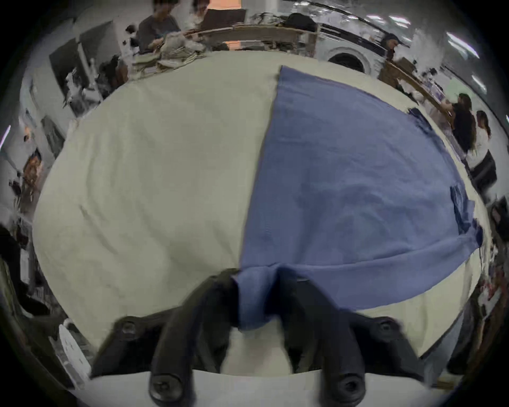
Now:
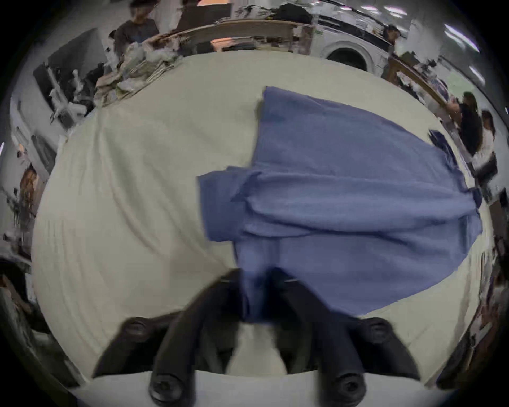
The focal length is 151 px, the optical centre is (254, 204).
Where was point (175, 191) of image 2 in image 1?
[230, 97]
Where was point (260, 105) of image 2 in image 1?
[275, 75]
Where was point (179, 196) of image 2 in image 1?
[233, 98]
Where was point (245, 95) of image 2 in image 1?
[266, 71]
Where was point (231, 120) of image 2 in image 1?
[259, 78]
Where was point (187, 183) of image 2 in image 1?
[237, 94]
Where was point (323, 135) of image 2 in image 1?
[312, 85]
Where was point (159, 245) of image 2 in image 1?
[219, 112]
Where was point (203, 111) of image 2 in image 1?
[241, 75]
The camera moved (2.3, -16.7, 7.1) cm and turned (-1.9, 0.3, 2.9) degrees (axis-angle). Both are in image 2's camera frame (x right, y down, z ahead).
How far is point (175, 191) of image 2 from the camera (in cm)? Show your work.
Same point in image 1: (230, 97)
Lens distortion: too large to triangulate
Depth ~ 12.8 cm
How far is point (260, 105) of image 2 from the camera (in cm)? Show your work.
Same point in image 1: (275, 75)
Lens distortion: too large to triangulate
Depth ~ 18.0 cm
